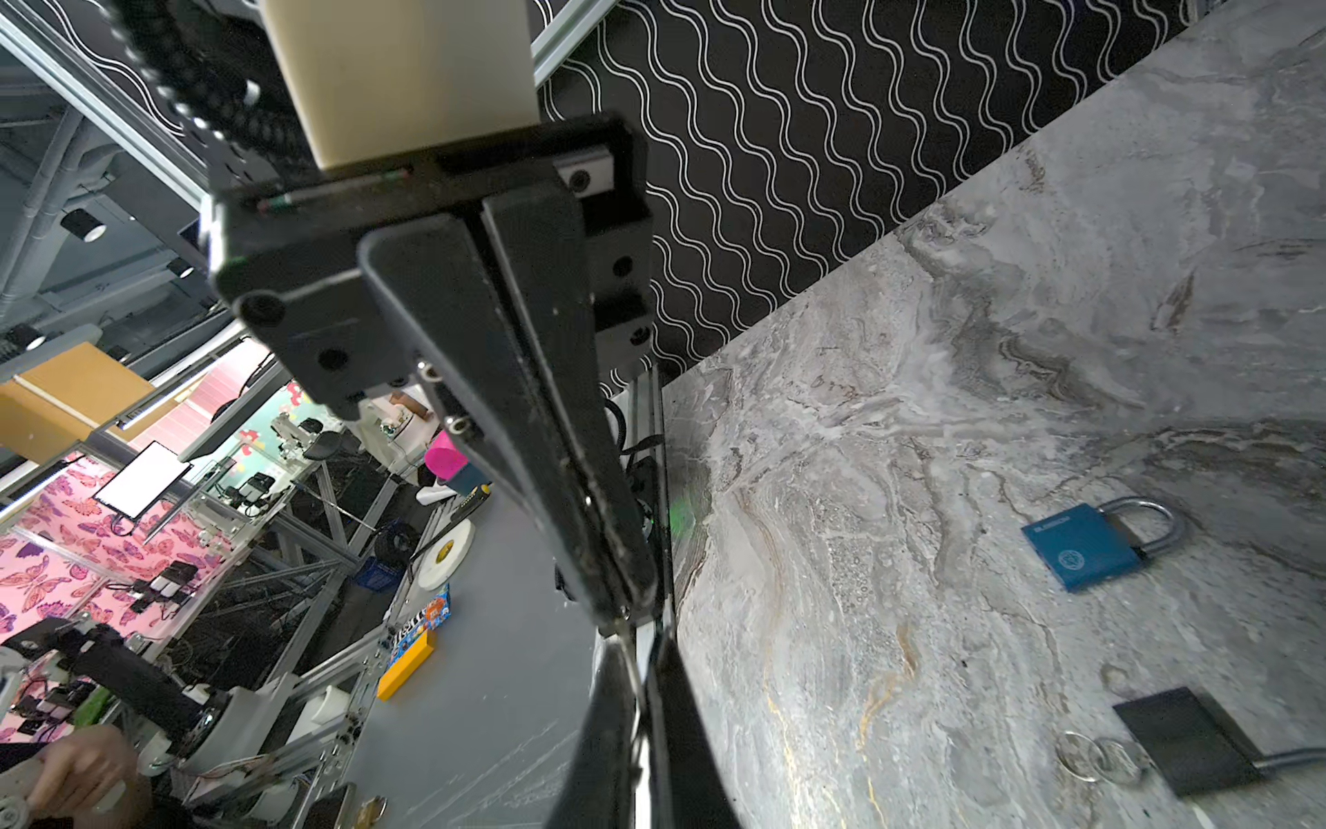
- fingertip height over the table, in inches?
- 9.5 in
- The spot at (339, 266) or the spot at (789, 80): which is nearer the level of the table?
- The spot at (789, 80)
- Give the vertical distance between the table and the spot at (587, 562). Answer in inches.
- 10.6 in
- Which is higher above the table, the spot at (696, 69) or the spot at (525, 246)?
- The spot at (525, 246)
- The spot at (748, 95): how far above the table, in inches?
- 8.2 in
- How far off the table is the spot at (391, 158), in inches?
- 13.2 in
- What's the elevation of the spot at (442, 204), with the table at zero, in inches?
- 12.7 in
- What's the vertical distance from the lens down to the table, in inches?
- 12.5 in
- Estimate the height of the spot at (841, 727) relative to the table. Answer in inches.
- 0.0 in
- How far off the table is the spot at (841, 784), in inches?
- 0.0 in
